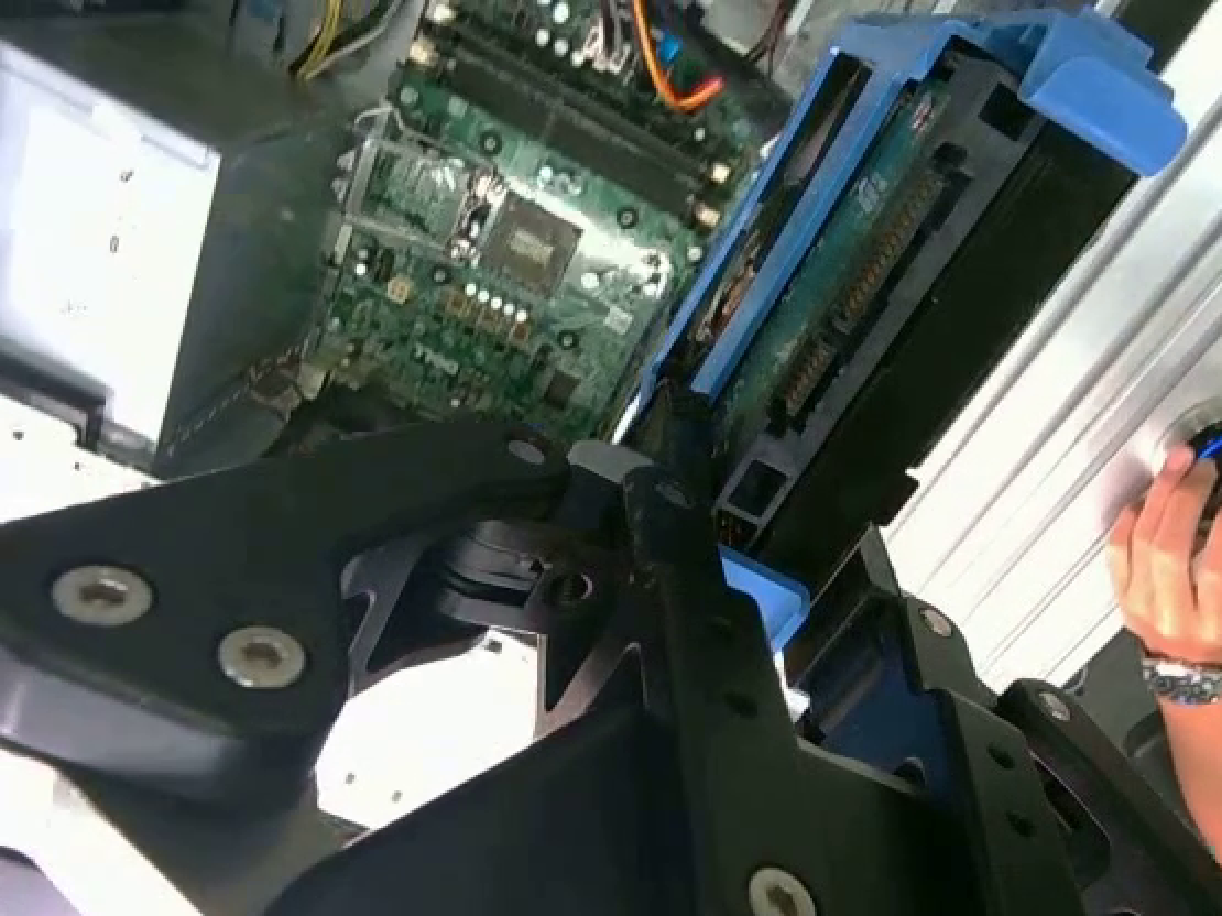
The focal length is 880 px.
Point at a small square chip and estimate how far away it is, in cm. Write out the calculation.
Position in the image: (531, 243)
Endpoints: (493, 227), (566, 263)
Apparent span = √((566 - 493)² + (263 - 227)²) = 81 px
True span ≈ 4.1 cm
Depth = focal length × true span / apparent span = 880 × 4.1 / 81 = 44.5 cm
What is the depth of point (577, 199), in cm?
44.0
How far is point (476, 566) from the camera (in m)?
0.107
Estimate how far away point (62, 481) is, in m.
0.362
